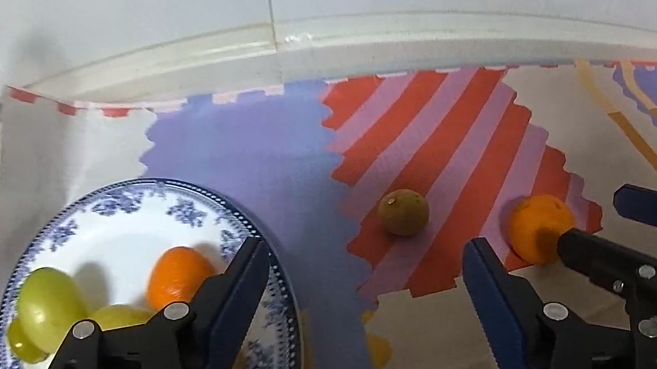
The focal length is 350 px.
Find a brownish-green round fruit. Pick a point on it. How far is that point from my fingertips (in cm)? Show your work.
Where the fingertips would meet: at (364, 244), depth: about 13.1 cm
Brownish-green round fruit: at (402, 211), depth: about 19.0 cm
Forward = object depth - fingertip depth = 19.0 - 13.1 = 5.9 cm
Right of the fingertips: about 2.1 cm
Down from the fingertips: about -0.2 cm
Straight-line distance = sqrt(forward^2 + right^2 + down^2) = sqrt(5.9^2 + 2.1^2 + (-0.2)^2) = 6.3 cm
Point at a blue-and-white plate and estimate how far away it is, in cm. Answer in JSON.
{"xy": [109, 239], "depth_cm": 18.1}
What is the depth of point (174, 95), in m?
0.271
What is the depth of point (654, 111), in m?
0.308
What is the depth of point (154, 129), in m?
0.260
